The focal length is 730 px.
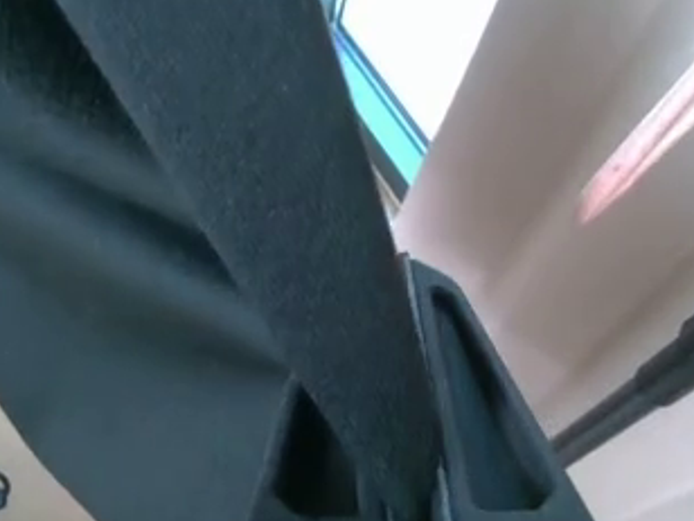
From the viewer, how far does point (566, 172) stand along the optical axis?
29.70 inches

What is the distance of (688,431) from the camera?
714mm

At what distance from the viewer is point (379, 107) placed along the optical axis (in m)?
1.40

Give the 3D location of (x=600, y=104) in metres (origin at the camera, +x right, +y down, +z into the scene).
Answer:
(0.234, -0.142, 0.687)

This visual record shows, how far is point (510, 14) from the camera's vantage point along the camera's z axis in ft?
2.32

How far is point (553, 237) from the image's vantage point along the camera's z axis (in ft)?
2.64

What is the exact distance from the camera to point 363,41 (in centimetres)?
142.3

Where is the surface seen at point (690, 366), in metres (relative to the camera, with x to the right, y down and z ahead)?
(0.169, 0.052, 0.356)

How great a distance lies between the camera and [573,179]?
75.1cm

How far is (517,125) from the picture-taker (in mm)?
779

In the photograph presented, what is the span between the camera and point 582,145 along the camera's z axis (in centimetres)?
72.3

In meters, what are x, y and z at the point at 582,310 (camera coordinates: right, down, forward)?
(0.261, 0.056, 0.809)
